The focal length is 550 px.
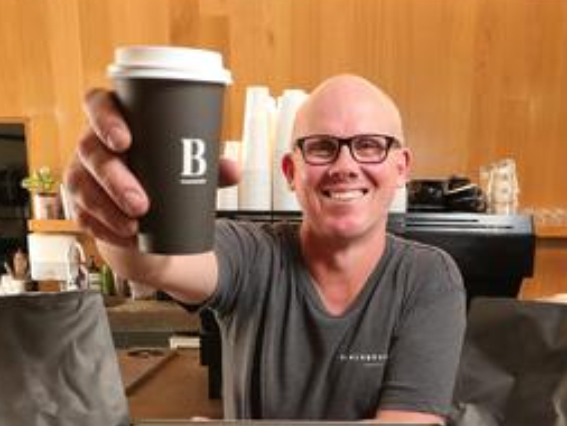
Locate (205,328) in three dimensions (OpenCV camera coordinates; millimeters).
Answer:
(-260, 400, 1880)

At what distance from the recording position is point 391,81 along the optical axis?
3862 mm

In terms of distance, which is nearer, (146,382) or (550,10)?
(146,382)

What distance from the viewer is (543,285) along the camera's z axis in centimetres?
386

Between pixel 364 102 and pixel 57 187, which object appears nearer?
pixel 364 102

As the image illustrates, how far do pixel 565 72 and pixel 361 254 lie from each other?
3.25 meters

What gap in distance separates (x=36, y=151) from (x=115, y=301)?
1307mm

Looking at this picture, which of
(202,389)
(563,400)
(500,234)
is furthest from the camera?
(500,234)

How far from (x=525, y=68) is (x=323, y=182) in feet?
10.5

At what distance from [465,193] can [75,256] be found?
8.00 ft

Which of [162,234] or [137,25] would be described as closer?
[162,234]

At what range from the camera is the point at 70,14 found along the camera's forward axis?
3.99 m

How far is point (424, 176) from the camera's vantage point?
153 inches

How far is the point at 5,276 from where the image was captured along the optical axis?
3959 millimetres

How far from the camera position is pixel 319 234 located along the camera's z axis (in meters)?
1.22

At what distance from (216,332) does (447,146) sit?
255 centimetres

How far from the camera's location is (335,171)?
3.79 feet

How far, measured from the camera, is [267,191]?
2.25 meters

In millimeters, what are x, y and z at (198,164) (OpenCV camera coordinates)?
(-94, -52, 651)

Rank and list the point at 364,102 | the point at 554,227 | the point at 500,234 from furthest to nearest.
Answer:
the point at 554,227 → the point at 500,234 → the point at 364,102

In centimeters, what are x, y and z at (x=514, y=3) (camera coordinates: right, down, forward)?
(155, -137, 375)

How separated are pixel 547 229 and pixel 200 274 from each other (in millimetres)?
3291

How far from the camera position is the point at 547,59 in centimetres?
378
